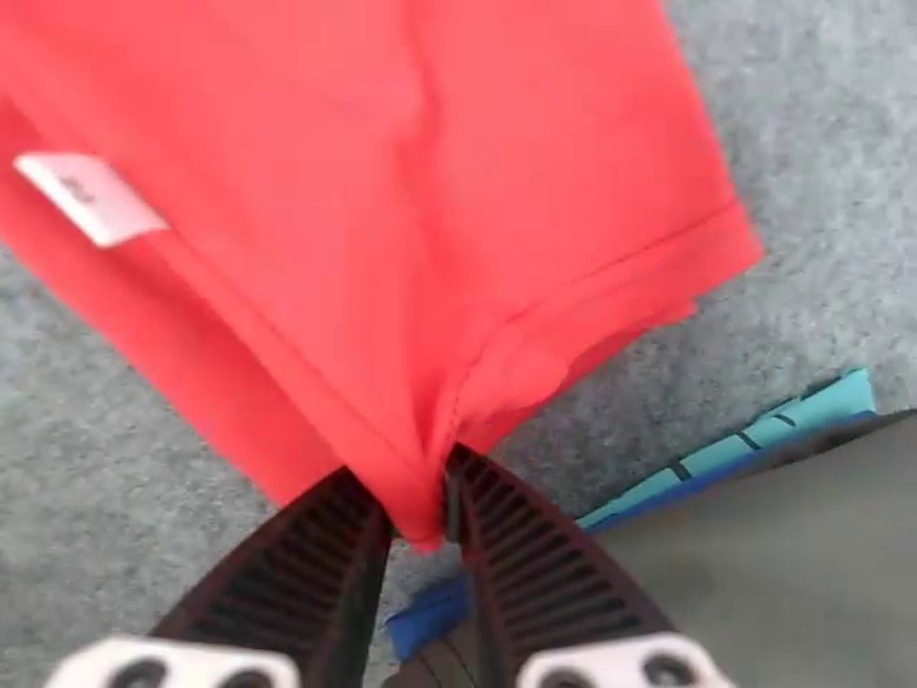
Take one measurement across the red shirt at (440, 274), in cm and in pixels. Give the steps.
Real size ≈ 17.6 cm
Edges: (36, 274), (735, 274)
Size in the image = 735 - 36 = 699 px
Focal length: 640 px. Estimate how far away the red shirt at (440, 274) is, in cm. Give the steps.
Distance = focal length × real size / size in the image = 640 × 17.6 / 699 = 16.1 cm
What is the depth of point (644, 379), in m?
0.201
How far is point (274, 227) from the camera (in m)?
0.148
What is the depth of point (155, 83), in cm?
13.7
